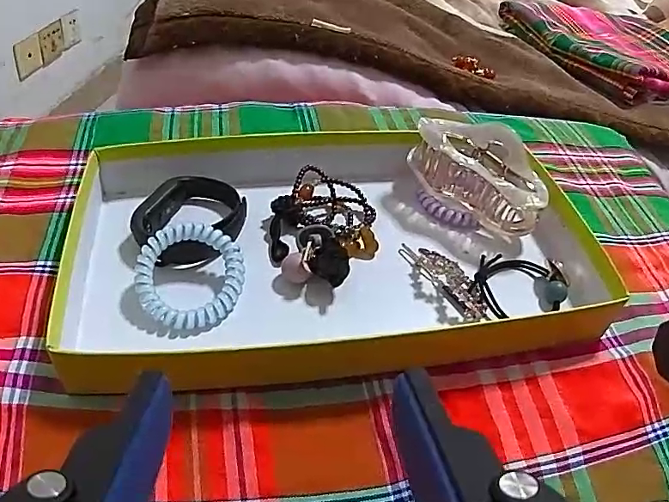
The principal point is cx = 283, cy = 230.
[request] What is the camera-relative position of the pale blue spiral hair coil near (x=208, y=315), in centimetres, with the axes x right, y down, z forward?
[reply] (-3.3, 3.2, 24.5)
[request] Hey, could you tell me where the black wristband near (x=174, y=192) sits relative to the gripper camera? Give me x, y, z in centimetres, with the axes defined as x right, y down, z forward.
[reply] (-6.0, -3.2, 30.1)
